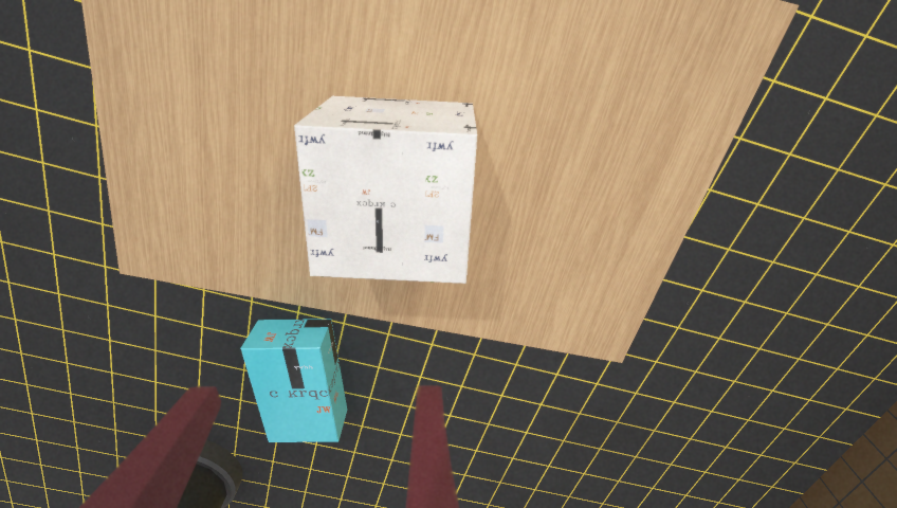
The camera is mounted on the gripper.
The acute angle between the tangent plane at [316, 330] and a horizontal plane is 90°.
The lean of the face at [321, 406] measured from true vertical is 90°.
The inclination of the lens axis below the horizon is 62°.
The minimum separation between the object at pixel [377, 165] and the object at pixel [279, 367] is 93 mm.
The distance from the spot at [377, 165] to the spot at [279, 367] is 207 mm.
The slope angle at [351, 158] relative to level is 0°.
